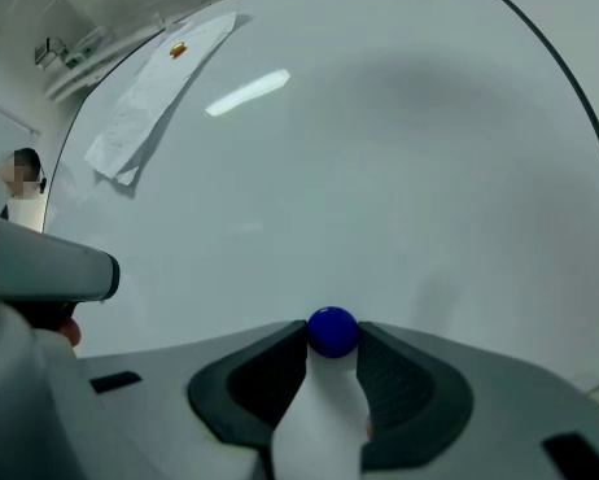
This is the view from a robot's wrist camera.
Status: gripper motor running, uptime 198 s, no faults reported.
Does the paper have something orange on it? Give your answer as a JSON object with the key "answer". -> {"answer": "yes"}
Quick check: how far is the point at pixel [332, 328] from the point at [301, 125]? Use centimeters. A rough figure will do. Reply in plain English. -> 14 centimetres
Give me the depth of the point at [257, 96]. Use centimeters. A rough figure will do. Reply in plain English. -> Close to 15 centimetres.
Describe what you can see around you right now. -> A large, glossy white surface fills most of the view, with a sheet of paper held on it by a small orange object. A pair of dark gripper fingers is closed around a round blue object in the foreground. At the left edge there is part of a person with dark hair and a blurred face, along with a pale cylindrical object nearby.
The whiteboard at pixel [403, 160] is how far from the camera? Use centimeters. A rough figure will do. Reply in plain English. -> 10 centimetres or so.
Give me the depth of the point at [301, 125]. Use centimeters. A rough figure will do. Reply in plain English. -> Around 13 centimetres.
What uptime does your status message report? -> The reported uptime is 198 s.
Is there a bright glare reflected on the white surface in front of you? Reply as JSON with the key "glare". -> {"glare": true}
